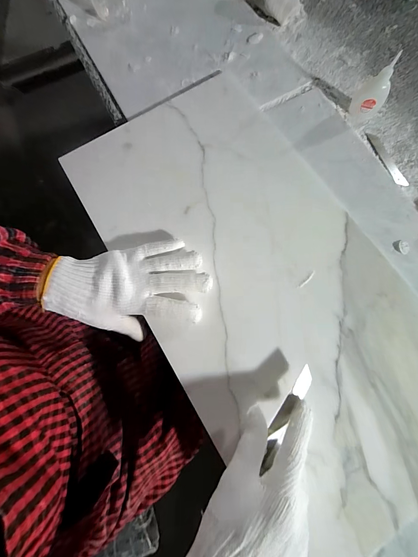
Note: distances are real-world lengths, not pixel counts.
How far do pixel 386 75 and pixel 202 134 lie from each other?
10.49 inches

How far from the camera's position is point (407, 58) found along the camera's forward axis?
36.1 centimetres

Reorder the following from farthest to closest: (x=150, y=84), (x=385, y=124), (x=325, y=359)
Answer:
(x=150, y=84) → (x=385, y=124) → (x=325, y=359)

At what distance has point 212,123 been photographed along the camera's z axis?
0.37m

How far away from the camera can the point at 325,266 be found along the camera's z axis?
32.4cm

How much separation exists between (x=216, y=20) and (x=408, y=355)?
2.015 feet

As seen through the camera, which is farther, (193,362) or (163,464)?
(163,464)

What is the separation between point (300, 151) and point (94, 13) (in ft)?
1.51

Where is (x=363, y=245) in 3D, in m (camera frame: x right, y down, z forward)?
(0.212, -0.048, 0.324)

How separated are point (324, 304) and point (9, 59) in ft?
5.91

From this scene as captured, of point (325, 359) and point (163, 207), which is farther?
point (163, 207)

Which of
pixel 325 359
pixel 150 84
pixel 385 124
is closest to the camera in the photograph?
pixel 325 359

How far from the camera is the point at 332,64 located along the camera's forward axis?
1.233 ft

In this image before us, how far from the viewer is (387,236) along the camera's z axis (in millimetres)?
325

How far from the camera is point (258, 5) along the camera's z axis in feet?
1.30

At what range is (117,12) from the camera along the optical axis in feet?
1.38

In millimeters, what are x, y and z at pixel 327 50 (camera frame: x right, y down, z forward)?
(211, -407, 383)

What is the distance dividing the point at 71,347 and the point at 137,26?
0.56m

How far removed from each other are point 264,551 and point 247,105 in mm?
503

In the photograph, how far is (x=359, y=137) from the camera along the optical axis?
0.35 metres

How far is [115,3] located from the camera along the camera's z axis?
1.359 ft

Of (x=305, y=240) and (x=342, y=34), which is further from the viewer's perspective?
(x=342, y=34)

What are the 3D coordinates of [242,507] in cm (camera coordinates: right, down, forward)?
(3.1, 17.7, 22.9)
